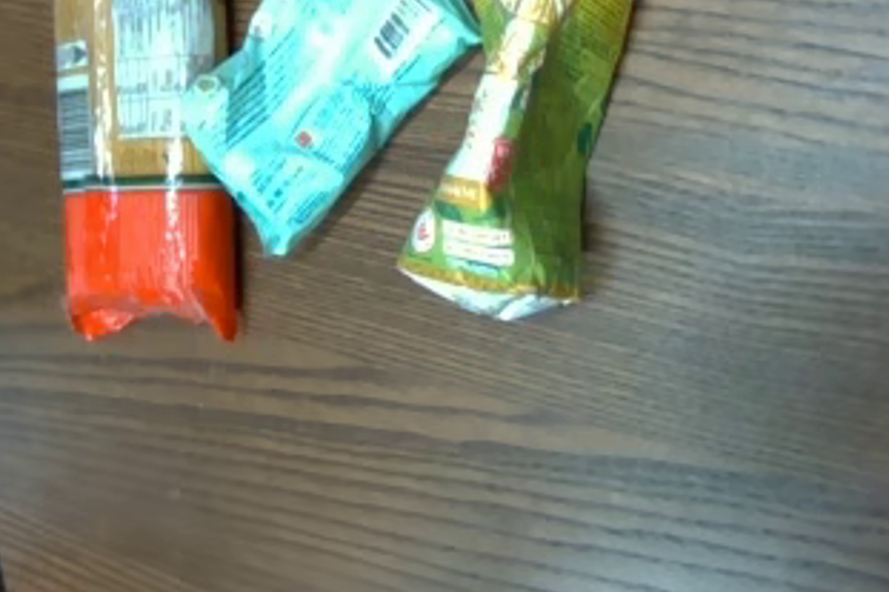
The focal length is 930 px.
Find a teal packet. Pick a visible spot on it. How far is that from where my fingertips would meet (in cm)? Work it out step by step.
Where the fingertips would meet: at (443, 567), depth ≈ 9.5 cm
Teal packet: at (361, 21), depth ≈ 34.1 cm
Forward = object depth − fingertip depth = 34.1 − 9.5 = 24.6 cm
Right of the fingertips ≈ -3.1 cm
Down from the fingertips ≈ -11.0 cm
Straight-line distance = √(forward² + right² + down²) = √(24.6² + (-3.1)² + (-11.0)²) = 27.1 cm
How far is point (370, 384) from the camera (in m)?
0.38
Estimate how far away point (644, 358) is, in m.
0.33
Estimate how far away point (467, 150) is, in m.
0.28
